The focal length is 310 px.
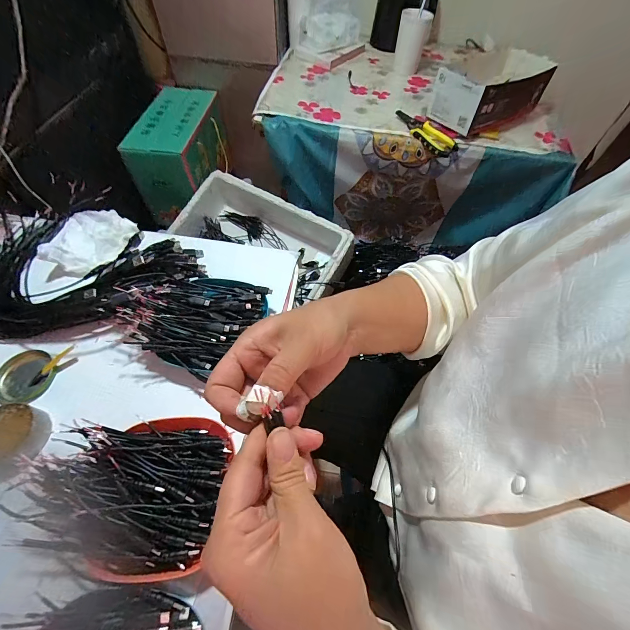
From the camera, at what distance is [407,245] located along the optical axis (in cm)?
97.5

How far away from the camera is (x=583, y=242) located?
19.8 cm

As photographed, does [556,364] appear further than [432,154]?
No

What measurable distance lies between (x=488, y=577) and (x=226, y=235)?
0.86m

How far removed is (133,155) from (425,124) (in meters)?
0.69

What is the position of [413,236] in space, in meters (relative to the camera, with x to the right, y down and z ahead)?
(0.301, -0.239, 0.954)

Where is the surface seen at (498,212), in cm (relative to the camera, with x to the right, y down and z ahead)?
(50.0, -28.0, 85.2)

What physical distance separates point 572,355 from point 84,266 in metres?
0.60

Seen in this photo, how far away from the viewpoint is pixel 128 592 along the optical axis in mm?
264

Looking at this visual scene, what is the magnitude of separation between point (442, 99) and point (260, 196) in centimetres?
46.7

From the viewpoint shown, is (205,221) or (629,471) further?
(205,221)

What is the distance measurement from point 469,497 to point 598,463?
8.2 cm

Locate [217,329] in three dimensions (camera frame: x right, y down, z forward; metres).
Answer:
(-0.123, 0.019, 0.392)

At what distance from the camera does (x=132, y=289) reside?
1.329 feet

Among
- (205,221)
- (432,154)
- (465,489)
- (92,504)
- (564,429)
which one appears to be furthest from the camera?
(205,221)

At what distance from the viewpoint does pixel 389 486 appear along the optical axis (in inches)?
12.81

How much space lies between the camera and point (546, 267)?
216mm

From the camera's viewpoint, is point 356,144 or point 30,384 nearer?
point 30,384

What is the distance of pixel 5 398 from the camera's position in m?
0.38

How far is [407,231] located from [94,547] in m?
0.94

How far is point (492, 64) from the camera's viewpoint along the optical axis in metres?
0.73

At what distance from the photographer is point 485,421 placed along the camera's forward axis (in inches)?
8.95

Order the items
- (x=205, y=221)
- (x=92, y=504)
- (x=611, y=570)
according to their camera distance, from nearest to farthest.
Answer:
(x=611, y=570) → (x=92, y=504) → (x=205, y=221)
